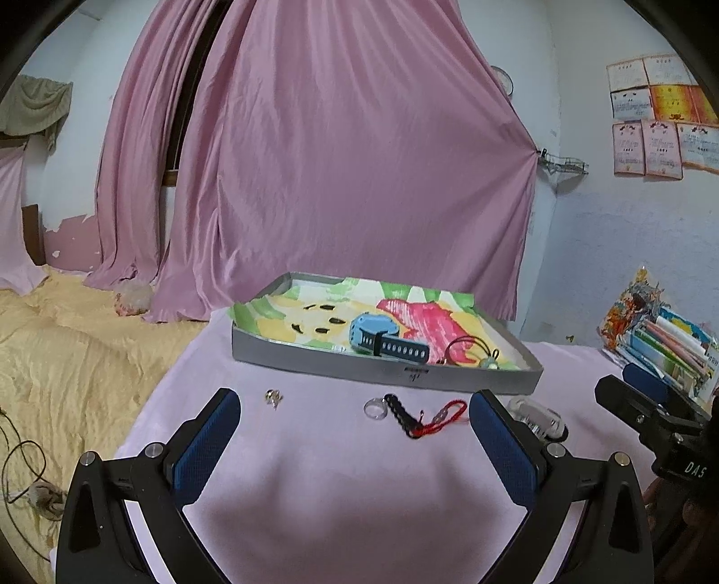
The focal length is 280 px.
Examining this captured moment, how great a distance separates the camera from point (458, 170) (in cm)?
100.6

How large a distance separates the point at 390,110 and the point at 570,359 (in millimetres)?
1088

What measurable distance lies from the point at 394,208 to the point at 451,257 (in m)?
0.318

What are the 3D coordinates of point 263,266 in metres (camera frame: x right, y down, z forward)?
(-0.334, -0.168, 0.956)

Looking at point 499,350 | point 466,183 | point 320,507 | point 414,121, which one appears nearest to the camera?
point 320,507

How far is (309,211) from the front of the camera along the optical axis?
0.986 meters

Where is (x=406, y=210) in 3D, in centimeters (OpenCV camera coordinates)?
(20.4, -41.0, 104.6)

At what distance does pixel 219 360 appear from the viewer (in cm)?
25.3

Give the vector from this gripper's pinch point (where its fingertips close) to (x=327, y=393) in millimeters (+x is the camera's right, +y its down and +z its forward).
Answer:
(-25, 38, 111)

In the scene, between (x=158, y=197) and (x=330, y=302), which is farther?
(x=158, y=197)

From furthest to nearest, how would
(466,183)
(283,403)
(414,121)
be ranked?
(466,183)
(414,121)
(283,403)

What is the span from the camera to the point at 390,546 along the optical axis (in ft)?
0.375

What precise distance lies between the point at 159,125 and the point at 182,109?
0.146m

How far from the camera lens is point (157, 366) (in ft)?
1.902

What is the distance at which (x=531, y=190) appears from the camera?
1.051 metres

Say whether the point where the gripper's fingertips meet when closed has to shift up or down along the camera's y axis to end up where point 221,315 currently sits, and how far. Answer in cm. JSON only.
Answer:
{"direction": "up", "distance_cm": 3.1}

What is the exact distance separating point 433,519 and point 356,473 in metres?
0.062

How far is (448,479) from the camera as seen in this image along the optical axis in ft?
0.542

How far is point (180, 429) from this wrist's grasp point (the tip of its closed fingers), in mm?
82

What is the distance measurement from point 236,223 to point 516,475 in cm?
103.8

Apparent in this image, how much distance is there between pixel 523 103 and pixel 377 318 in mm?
1545

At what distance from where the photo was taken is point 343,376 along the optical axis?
26.0 cm

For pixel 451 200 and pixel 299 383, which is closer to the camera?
pixel 299 383

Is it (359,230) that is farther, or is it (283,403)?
(359,230)

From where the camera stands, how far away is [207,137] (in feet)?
2.712

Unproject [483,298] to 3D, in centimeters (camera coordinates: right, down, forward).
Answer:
(59.6, -6.7, 119.5)

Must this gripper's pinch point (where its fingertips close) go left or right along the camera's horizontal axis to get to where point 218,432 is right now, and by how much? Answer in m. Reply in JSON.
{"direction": "left", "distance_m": 0.049}
